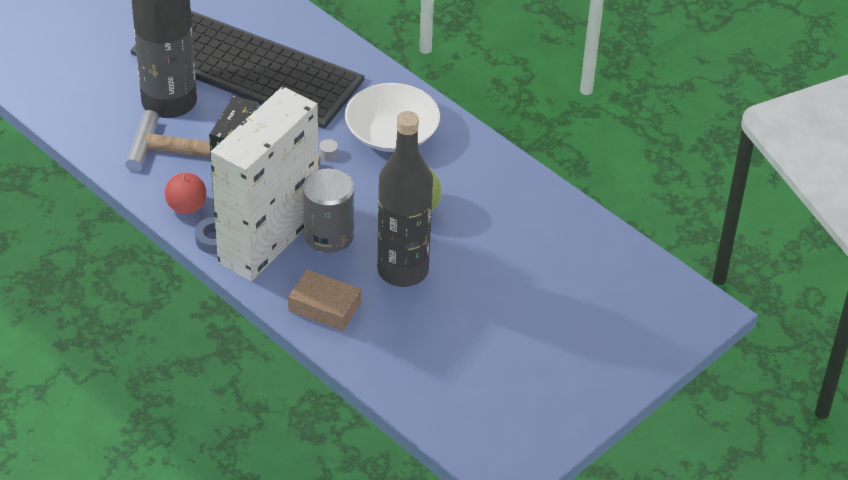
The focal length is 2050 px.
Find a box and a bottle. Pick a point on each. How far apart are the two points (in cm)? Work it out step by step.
Box: pixel (324, 300), depth: about 291.3 cm
Bottle: pixel (404, 209), depth: about 285.9 cm
Gap in the image plane: about 17.2 cm
Depth gap = 291.3 - 285.9 = 5.4 cm
Total distance = sqrt(gap in the image plane^2 + depth gap^2) = sqrt(17.2^2 + 5.4^2) = 18.0 cm
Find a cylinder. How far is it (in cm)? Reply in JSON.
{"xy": [328, 150], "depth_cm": 313.7}
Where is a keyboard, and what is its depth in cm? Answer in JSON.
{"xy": [266, 68], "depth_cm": 327.0}
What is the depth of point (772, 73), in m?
4.62
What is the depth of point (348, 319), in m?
2.92
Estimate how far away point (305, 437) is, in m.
3.88
